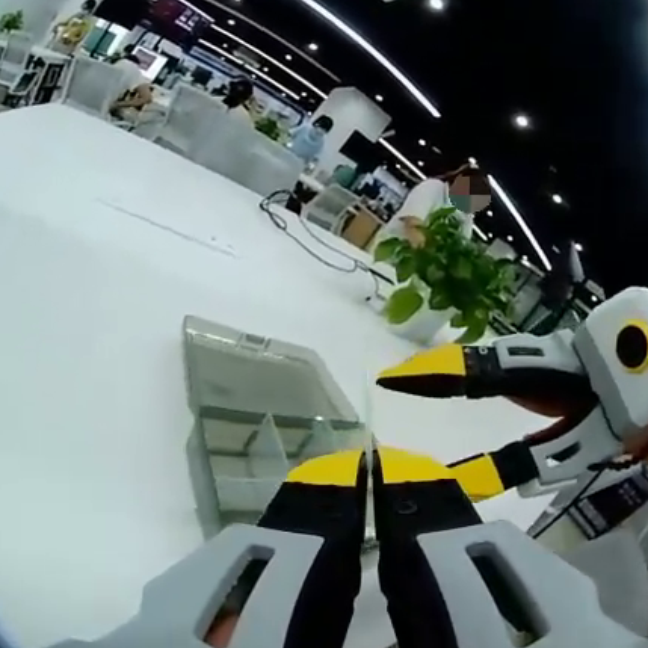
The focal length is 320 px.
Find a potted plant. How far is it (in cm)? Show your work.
Location: (452, 278)
Edge pixels: (392, 238), (487, 325)
Apparent span = sqrt((487 - 392)^2 + (325 - 238)^2) = 129 px
Actual span ≈ 29.5 cm
Distance from the camera = focal length * actual span / apparent span = 320 * 29.5 / 129 = 73.2 cm
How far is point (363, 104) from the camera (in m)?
4.89
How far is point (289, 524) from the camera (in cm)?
6.3
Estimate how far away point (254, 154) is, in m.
1.00
